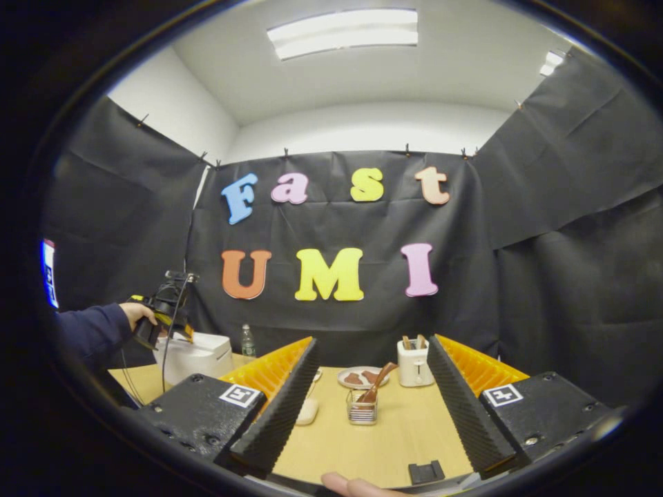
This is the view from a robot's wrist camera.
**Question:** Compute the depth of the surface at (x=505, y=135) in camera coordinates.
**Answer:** approximately 76.6 cm

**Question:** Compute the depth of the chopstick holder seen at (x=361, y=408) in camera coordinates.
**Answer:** approximately 42.5 cm

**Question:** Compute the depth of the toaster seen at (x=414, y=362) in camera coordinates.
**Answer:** approximately 61.8 cm

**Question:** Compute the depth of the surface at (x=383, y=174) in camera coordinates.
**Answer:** approximately 127.3 cm

